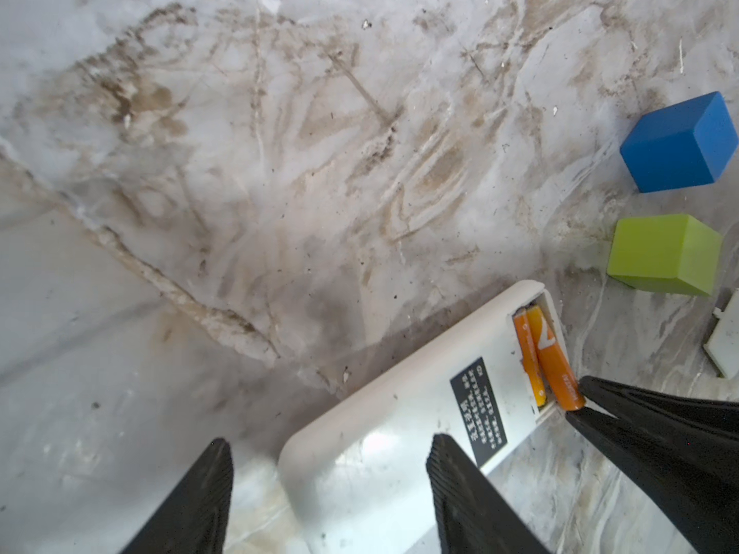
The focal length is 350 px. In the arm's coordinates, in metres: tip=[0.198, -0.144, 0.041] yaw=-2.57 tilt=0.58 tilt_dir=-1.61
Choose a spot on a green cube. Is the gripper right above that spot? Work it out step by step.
Green cube: pixel (666, 248)
Going straight down, the gripper lands at: (305, 430)
Offset right in the picture ≈ 0.174 m
Offset up in the picture ≈ 0.057 m
Picture right, in the arm's axes = (cos(yaw), sin(yaw)) = (cos(-2.57), sin(-2.57)) = (-0.841, -0.541)
Picture up, in the arm's axes = (-sin(yaw), cos(yaw)) = (0.541, -0.841)
Move = offset right × picture right + offset up × picture up = 0.174 × (-0.841, -0.541) + 0.057 × (0.541, -0.841) = (-0.115, -0.142) m
New position = tip + move = (0.198, -0.144) + (-0.115, -0.142) = (0.083, -0.286) m
Distance to move = √((-0.115)² + (-0.142)²) = 0.183 m
Lined up (within 0.02 m)? 0.183 ≥ 0.02, so no
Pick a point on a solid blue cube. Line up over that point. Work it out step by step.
Solid blue cube: pixel (682, 141)
Going straight down, the gripper lands at: (305, 430)
Offset right in the picture ≈ 0.181 m
Offset up in the picture ≈ 0.104 m
Picture right, in the arm's axes = (cos(yaw), sin(yaw)) = (cos(-2.57), sin(-2.57)) = (-0.841, -0.541)
Picture up, in the arm's axes = (-sin(yaw), cos(yaw)) = (0.541, -0.841)
Move = offset right × picture right + offset up × picture up = 0.181 × (-0.841, -0.541) + 0.104 × (0.541, -0.841) = (-0.096, -0.185) m
New position = tip + move = (0.198, -0.144) + (-0.096, -0.185) = (0.102, -0.329) m
Distance to move = √((-0.096)² + (-0.185)²) = 0.208 m
Lined up before the move (within 0.02 m)? 0.208 ≥ 0.02, so no
